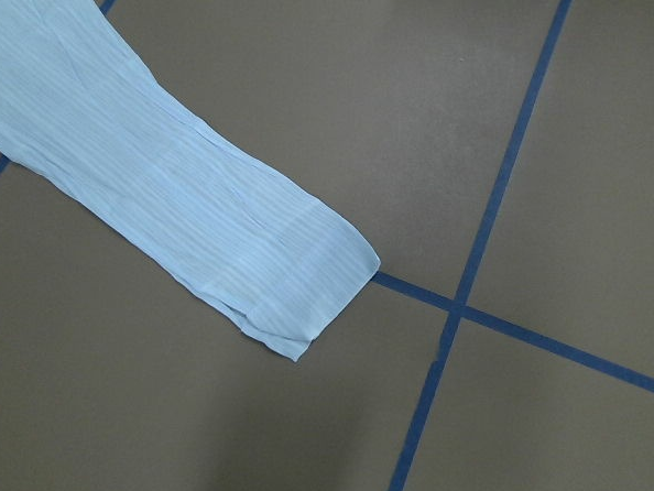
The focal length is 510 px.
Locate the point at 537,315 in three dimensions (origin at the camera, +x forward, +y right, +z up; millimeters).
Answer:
(392, 164, -54)

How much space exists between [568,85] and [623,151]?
0.248 feet

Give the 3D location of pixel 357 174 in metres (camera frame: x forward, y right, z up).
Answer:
(0.430, 0.026, 0.060)

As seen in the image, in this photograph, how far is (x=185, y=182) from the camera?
431 mm

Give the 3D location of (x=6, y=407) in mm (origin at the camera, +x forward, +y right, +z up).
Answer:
(383, -239, -121)

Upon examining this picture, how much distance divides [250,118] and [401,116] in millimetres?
132

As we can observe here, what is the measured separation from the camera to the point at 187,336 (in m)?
0.395

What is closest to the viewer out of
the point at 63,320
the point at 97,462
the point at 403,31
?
the point at 97,462

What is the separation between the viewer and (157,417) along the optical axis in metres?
0.378

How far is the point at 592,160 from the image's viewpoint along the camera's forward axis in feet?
1.403

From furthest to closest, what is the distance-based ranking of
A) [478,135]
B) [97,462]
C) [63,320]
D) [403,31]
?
[403,31] → [478,135] → [63,320] → [97,462]

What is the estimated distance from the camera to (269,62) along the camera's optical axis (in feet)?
1.521

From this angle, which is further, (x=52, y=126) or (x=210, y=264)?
(x=52, y=126)

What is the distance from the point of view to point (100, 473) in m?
0.369

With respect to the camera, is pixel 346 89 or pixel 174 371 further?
pixel 346 89

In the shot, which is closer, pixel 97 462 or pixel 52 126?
pixel 97 462

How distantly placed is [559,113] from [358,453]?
1.080 feet

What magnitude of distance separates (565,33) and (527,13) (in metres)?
0.039

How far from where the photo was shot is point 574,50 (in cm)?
45.8

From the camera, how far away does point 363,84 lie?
0.455m

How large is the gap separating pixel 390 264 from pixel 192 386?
0.178 m

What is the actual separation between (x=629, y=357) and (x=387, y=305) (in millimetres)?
187

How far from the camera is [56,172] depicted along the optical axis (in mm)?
437
